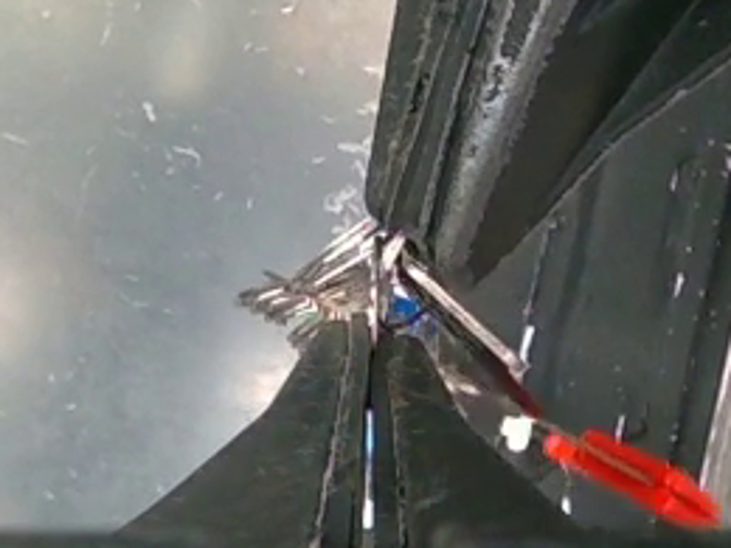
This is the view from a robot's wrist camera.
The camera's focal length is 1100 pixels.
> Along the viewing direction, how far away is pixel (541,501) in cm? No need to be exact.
9
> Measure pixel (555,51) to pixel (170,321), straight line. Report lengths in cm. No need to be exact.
32
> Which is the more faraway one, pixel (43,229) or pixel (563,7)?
pixel (43,229)
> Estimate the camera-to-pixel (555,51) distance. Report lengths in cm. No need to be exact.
13
